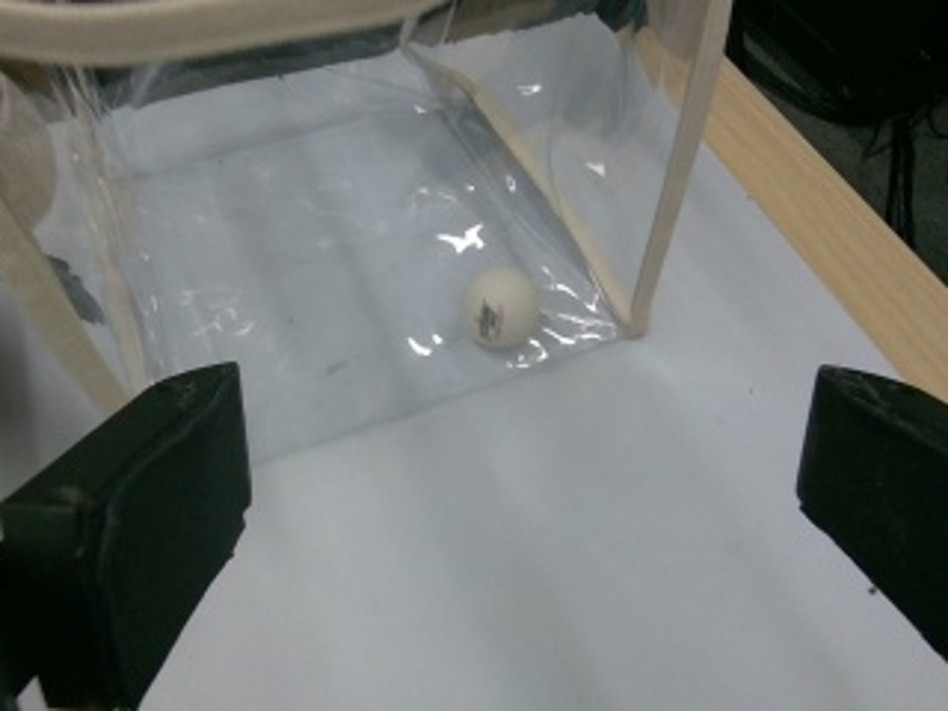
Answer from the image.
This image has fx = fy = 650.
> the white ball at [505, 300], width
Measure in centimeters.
A grasp on the white ball at [505, 300] requires a jaw opening of about 3.9 centimetres.
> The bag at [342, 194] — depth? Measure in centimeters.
The estimated depth of the bag at [342, 194] from the camera is 38.3 centimetres.
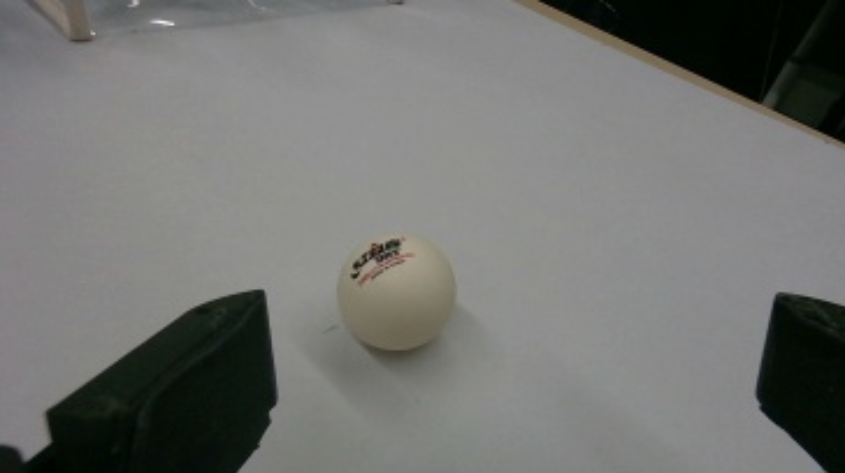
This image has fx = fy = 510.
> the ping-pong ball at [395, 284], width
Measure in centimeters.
A grasp on the ping-pong ball at [395, 284] requires a jaw opening of about 3.6 centimetres.
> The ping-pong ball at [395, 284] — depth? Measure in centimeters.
The estimated depth of the ping-pong ball at [395, 284] from the camera is 15.2 centimetres.
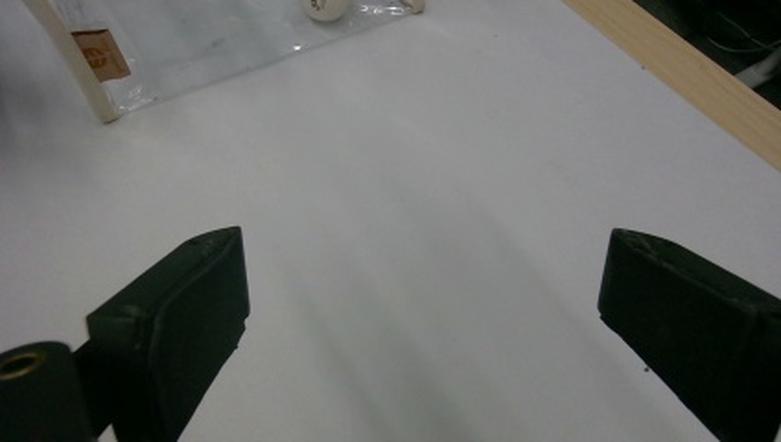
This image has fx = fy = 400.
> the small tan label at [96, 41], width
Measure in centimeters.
A grasp on the small tan label at [96, 41] requires a jaw opening of about 1.8 centimetres.
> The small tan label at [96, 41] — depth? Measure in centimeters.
The estimated depth of the small tan label at [96, 41] from the camera is 21.5 centimetres.
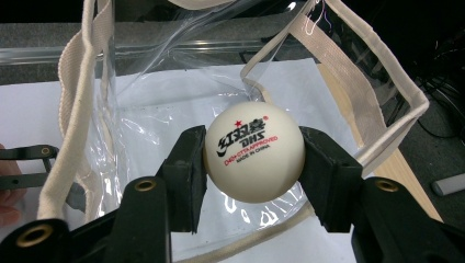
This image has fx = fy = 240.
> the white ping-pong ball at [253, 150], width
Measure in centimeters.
A grasp on the white ping-pong ball at [253, 150] requires a jaw opening of about 3.8 centimetres.
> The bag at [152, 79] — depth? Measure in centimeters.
The estimated depth of the bag at [152, 79] from the camera is 36.7 centimetres.
